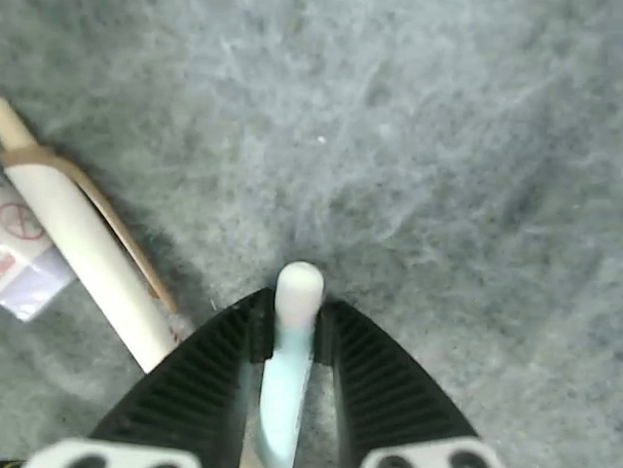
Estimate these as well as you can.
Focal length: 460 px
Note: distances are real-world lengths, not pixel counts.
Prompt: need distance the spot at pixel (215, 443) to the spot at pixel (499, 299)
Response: Somewhere around 7.6 centimetres.

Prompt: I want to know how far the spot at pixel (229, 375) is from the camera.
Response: Around 9.8 centimetres.

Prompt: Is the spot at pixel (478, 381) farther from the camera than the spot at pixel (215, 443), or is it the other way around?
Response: The spot at pixel (478, 381), it's more distant.

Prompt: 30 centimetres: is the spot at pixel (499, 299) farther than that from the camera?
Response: nope

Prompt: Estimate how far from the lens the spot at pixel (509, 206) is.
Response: Its depth is about 10.6 centimetres.

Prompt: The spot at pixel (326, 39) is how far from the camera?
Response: The spot at pixel (326, 39) sits about 9.2 centimetres away.

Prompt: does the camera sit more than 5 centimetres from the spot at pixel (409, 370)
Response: yep

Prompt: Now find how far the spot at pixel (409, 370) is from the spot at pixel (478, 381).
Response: Roughly 4.3 centimetres in a straight line.

